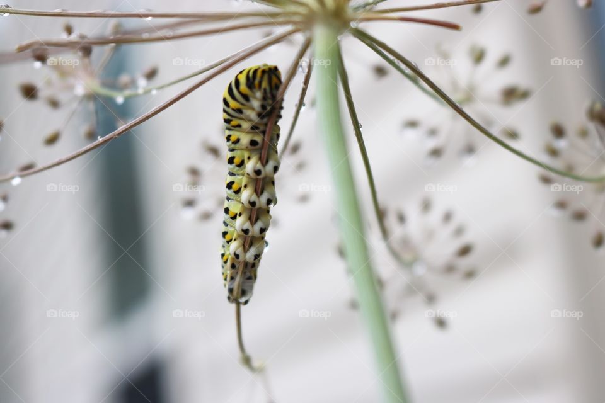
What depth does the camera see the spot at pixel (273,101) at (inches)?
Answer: 3.3
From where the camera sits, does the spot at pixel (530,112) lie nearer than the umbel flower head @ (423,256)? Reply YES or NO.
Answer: NO
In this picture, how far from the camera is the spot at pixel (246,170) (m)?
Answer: 0.084
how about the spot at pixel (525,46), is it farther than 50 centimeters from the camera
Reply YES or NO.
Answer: NO
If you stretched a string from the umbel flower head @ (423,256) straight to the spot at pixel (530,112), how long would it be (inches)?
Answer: 3.1
